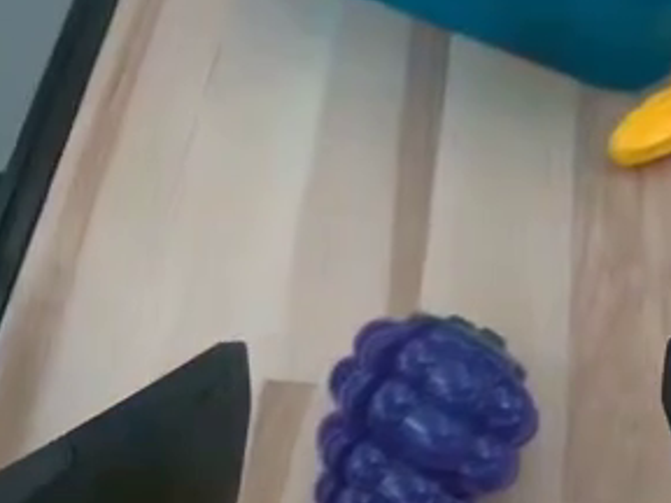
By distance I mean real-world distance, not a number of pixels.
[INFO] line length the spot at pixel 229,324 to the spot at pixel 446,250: 7.1 cm
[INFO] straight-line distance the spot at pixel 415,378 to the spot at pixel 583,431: 5.8 cm
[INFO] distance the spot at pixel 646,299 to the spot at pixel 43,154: 21.9 cm
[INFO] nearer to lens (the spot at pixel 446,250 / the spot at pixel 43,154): The spot at pixel 446,250
